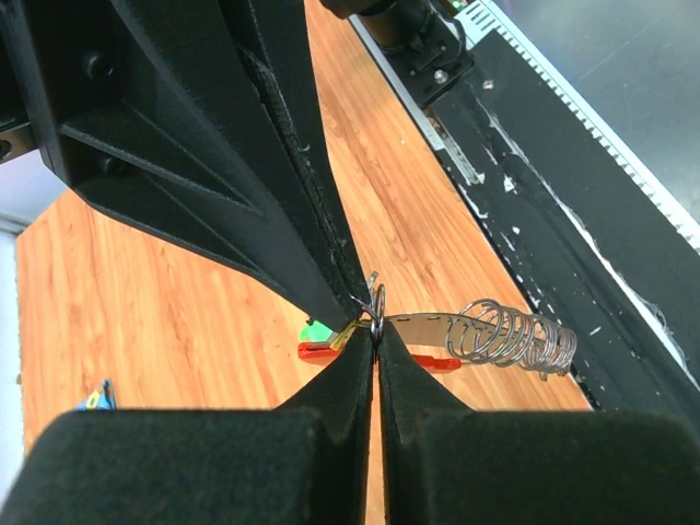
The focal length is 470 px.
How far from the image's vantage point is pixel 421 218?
0.450m

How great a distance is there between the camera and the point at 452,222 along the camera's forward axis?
0.432 metres

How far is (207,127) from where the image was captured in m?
0.089

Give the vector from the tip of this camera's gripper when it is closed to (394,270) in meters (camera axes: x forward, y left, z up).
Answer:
(0.302, -0.035, 0.012)

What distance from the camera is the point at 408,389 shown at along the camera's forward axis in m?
0.089

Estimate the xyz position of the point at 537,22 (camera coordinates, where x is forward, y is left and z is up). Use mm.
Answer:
(437, -178, 228)

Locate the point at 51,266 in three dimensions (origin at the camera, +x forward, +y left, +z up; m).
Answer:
(0.794, 0.485, -0.006)

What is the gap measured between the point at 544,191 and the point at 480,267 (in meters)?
0.083

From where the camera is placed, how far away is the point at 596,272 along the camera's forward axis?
0.354 meters

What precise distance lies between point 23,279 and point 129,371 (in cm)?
36.4

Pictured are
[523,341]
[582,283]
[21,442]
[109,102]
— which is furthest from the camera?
[21,442]

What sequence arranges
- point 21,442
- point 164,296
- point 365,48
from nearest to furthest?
1. point 365,48
2. point 164,296
3. point 21,442

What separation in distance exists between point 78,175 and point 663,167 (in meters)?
0.386

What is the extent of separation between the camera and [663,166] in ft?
1.138

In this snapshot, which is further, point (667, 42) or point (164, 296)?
point (164, 296)

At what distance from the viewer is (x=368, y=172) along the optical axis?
1.634 feet

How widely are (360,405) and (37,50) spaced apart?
3.40 inches

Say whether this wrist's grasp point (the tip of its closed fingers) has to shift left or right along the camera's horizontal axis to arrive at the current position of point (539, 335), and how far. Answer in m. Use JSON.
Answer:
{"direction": "right", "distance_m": 0.071}

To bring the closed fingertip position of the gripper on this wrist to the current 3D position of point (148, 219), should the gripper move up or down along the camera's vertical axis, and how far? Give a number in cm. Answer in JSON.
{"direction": "up", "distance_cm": 3.1}

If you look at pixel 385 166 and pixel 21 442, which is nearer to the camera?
pixel 385 166

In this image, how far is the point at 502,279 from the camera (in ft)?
1.286

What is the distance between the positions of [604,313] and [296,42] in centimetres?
32.9

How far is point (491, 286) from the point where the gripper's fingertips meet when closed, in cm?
27.2

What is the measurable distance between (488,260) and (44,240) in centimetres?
76.9

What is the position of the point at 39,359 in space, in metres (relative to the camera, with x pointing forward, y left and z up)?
(0.739, 0.471, -0.148)

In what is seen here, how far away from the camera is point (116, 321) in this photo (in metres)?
0.663

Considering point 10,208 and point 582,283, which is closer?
point 582,283
